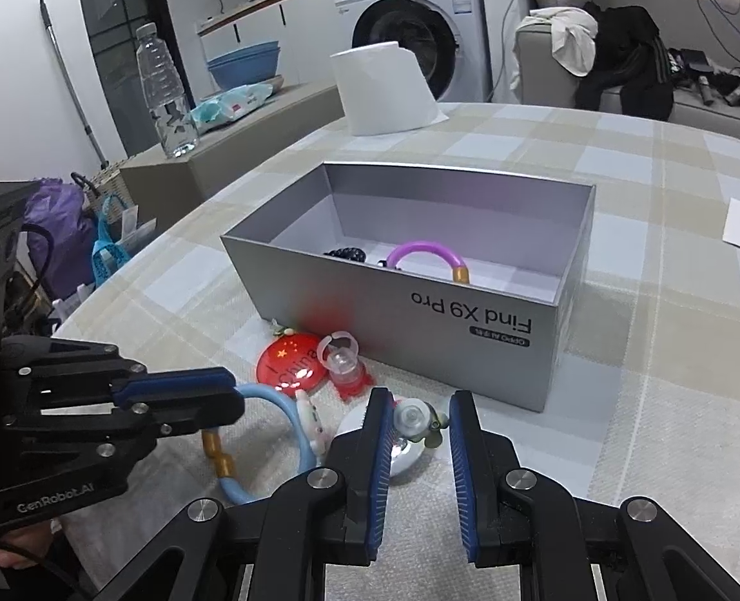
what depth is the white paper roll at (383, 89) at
0.46 meters.
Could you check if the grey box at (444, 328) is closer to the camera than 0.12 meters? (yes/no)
No.
